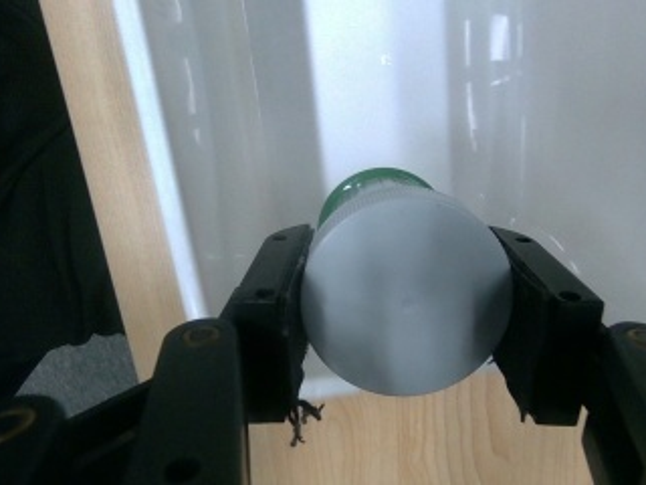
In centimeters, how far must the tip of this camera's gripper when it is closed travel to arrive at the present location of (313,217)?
15.9

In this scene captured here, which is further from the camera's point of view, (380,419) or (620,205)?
(380,419)

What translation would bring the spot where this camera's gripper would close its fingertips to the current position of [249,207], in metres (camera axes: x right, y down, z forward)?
(-0.060, -0.028, 0.154)

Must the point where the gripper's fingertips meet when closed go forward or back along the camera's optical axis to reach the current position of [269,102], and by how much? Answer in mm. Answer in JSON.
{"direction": "forward", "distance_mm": 137}

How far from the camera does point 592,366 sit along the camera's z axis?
72 mm

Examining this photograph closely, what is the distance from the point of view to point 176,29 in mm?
233

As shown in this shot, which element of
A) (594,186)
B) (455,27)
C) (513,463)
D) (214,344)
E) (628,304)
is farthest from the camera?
(513,463)

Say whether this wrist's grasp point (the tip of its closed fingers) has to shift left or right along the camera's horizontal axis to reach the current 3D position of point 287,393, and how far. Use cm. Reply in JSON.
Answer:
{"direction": "left", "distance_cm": 2.3}

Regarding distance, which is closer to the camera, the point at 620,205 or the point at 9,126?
the point at 620,205

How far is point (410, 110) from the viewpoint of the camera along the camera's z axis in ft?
0.816

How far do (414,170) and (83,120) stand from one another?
0.189 m

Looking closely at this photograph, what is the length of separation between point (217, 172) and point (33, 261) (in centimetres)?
15.6

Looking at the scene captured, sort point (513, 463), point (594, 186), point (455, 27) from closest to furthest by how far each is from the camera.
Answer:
1. point (455, 27)
2. point (594, 186)
3. point (513, 463)

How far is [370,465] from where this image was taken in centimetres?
32.3

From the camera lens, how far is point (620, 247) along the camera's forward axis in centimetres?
27.2

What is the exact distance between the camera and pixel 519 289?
83 mm

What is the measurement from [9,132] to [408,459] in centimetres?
35.3

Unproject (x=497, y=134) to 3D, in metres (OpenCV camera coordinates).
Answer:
(0.103, -0.064, 0.252)

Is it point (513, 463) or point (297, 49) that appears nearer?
point (297, 49)

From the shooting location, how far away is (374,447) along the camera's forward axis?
31.8cm

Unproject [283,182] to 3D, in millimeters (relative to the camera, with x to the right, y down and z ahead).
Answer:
(-23, -35, 262)

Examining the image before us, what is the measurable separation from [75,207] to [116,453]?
0.911ft

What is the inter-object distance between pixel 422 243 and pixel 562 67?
8.71 inches

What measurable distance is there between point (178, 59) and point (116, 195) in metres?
0.086

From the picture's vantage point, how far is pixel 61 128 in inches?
11.73

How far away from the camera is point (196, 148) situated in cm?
25.3

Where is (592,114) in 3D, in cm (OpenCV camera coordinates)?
(15.9, -7.6, 24.8)
